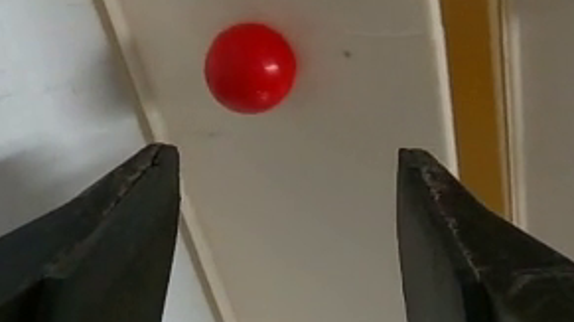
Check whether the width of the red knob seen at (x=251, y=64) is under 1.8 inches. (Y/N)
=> Y.
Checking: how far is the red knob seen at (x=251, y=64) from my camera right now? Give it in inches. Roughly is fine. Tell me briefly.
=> I'd estimate 6 inches.
